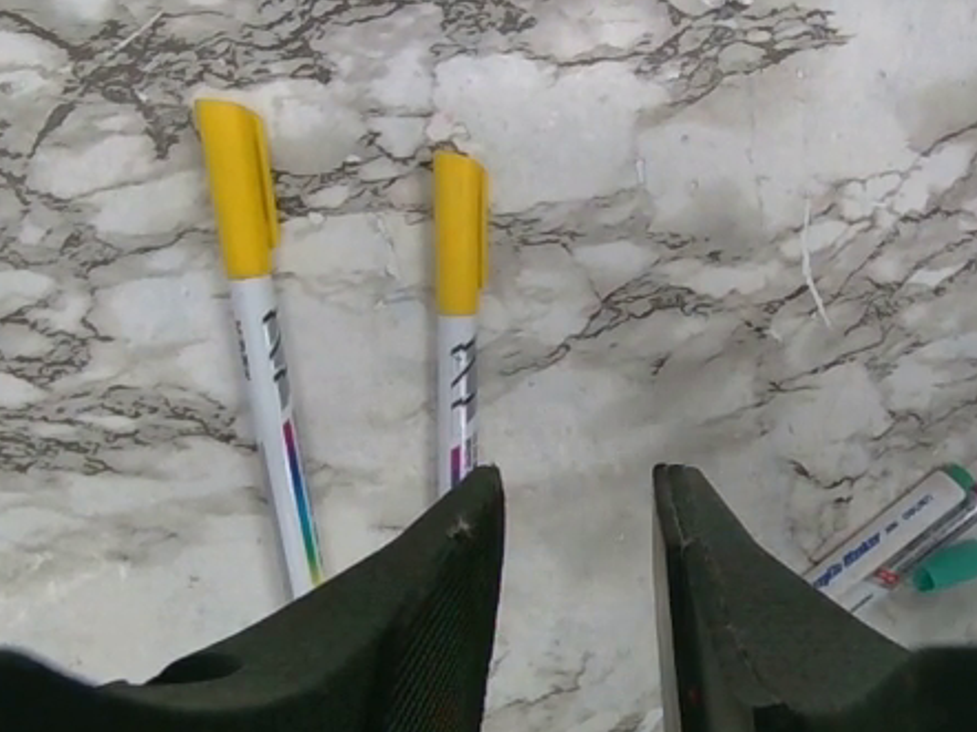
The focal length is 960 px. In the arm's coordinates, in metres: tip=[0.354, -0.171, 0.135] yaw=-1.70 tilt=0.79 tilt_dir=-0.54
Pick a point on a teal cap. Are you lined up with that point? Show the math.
Teal cap: pixel (964, 558)
Spot straight below the gripper: (423, 365)
Gap right in the image ≈ 0.188 m
Gap up in the image ≈ -0.078 m
Image right, in the arm's axes = (cos(yaw), sin(yaw)) = (cos(-1.70), sin(-1.70)) = (-0.129, -0.992)
Image up, in the arm's axes = (-sin(yaw), cos(yaw)) = (0.992, -0.129)
Move = gap right × image right + gap up × image up = 0.188 × (-0.129, -0.992) + (-0.078) × (0.992, -0.129) = (-0.102, -0.176) m
Goal = tip + move = (0.354, -0.171) + (-0.102, -0.176) = (0.252, -0.347) m
Distance to move = √((-0.102)² + (-0.176)²) = 0.203 m
Lined up (within 0.02 m)? 0.203 ≥ 0.02, so no
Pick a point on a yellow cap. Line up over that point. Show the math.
Yellow cap: pixel (228, 127)
Spot straight below the gripper: (423, 365)
Gap right in the image ≈ -0.045 m
Gap up in the image ≈ 0.061 m
Image right, in the arm's axes = (cos(yaw), sin(yaw)) = (cos(-1.70), sin(-1.70)) = (-0.129, -0.992)
Image up, in the arm's axes = (-sin(yaw), cos(yaw)) = (0.992, -0.129)
Move = gap right × image right + gap up × image up = -0.045 × (-0.129, -0.992) + 0.061 × (0.992, -0.129) = (0.066, 0.037) m
Goal = tip + move = (0.354, -0.171) + (0.066, 0.037) = (0.420, -0.134) m
Distance to move = √(0.066² + 0.037²) = 0.076 m
Lined up already (within 0.02 m)? 0.076 ≥ 0.02, so no
